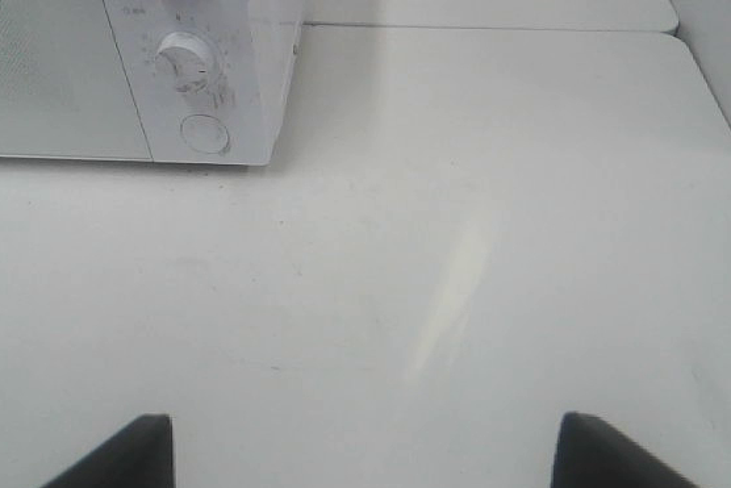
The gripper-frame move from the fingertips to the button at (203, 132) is 114 mm to the left, 6 mm up and 405 mm forward.
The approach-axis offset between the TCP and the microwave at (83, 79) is 389 mm.
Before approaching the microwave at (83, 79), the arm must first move 190 mm to the left and 44 mm up.
